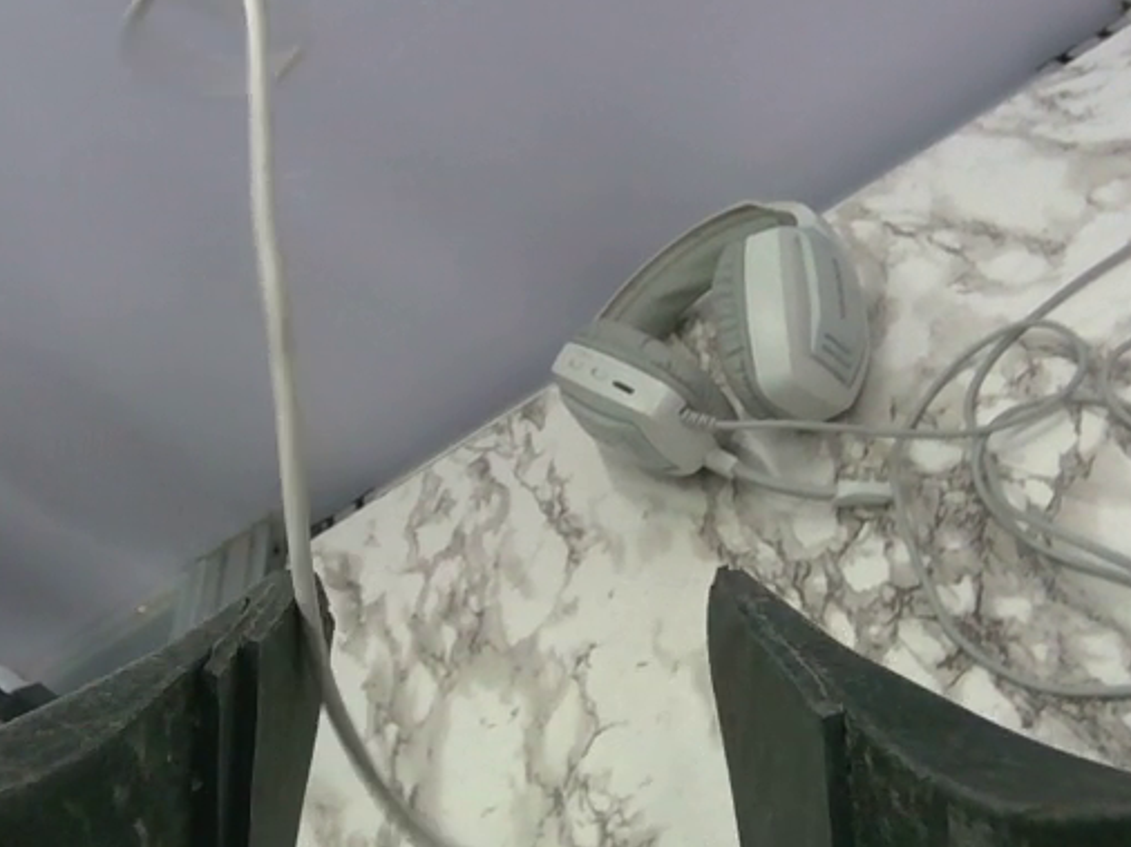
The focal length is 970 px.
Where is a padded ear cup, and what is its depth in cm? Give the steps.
Location: (604, 336)
Endpoints: (591, 324), (732, 406)
Apparent span = sqrt((732 - 591)**2 + (406 - 324)**2) = 163 px
Physical span ~ 9.1 cm
Depth = focal length * physical span / apparent span = 970 * 9.1 / 163 = 54.2 cm
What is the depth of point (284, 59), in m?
0.609
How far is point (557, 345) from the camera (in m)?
0.751
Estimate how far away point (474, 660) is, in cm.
55.3
